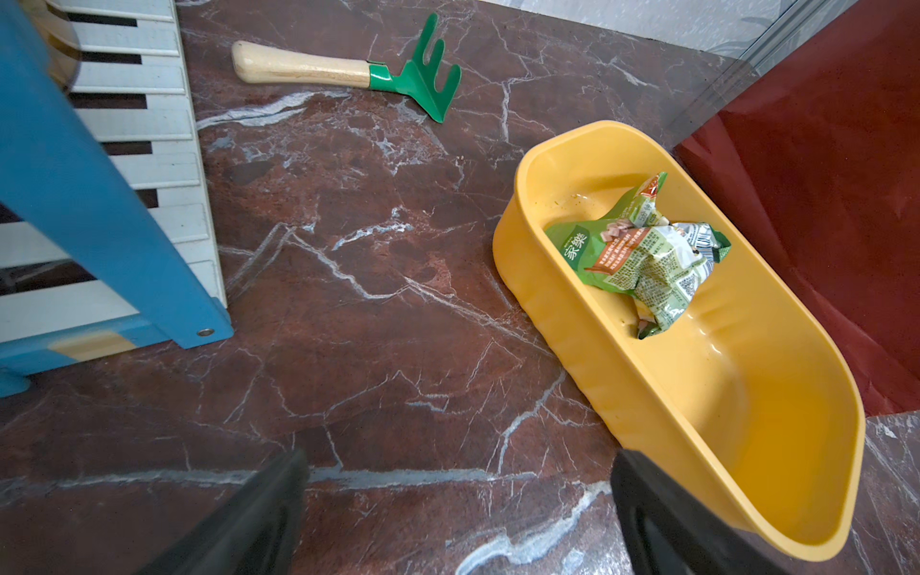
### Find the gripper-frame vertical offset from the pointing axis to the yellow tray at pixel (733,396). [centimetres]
Down: 10 centimetres

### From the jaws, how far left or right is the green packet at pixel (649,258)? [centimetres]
Right: 13 centimetres

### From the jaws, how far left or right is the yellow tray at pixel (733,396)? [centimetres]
Right: 22 centimetres

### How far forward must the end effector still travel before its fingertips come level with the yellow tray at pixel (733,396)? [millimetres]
126 millimetres

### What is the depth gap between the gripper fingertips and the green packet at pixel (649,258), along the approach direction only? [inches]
5 inches

